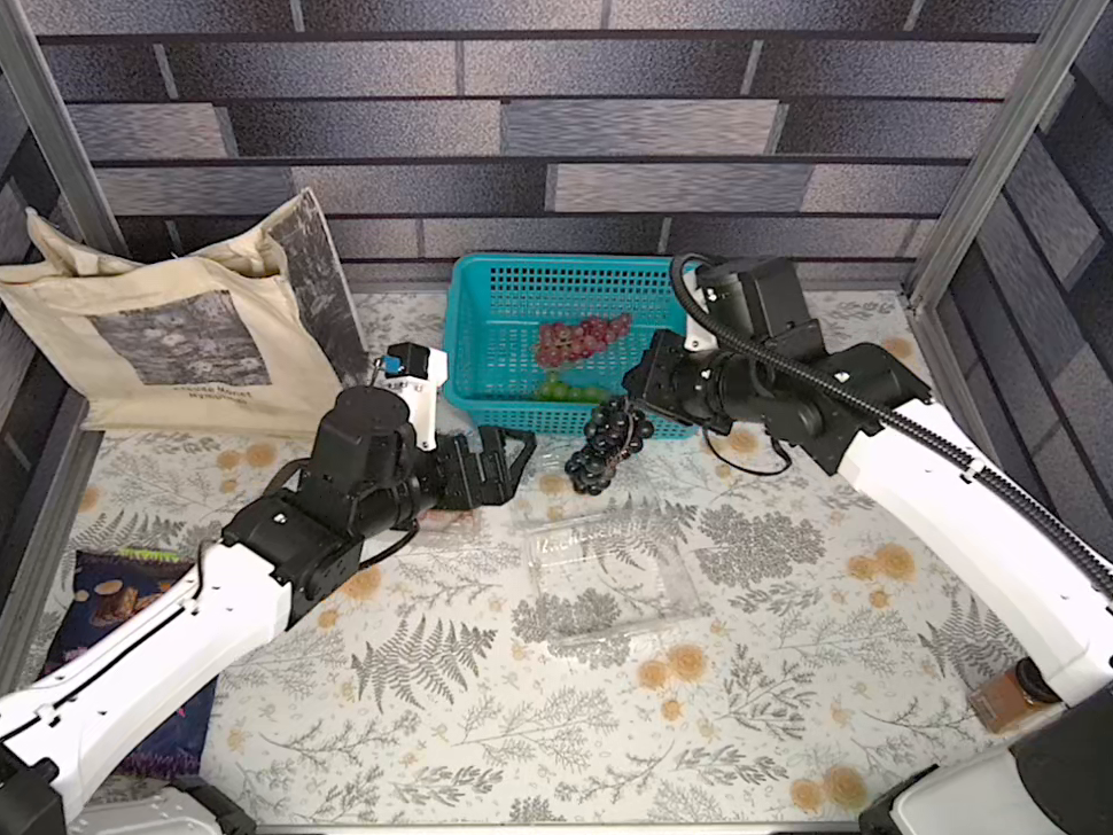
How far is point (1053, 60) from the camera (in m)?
0.962
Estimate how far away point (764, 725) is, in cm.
84.7
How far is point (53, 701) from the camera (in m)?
0.450
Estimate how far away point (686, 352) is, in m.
0.709
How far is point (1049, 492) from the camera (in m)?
1.004
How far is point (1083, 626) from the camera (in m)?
0.438
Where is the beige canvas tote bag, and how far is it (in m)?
(258, 332), 0.949 m
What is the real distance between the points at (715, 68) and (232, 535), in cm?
79.4
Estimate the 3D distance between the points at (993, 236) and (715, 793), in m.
0.812
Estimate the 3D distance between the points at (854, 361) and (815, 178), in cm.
66.4
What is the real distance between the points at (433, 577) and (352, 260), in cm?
51.4
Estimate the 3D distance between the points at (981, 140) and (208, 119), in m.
0.997
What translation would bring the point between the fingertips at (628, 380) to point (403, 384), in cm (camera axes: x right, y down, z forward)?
-20.8, 0.2, -9.1
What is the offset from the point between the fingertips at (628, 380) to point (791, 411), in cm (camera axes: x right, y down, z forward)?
6.4, 1.6, -25.2
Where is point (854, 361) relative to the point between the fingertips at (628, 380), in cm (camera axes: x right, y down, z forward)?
10.9, -1.7, -24.4
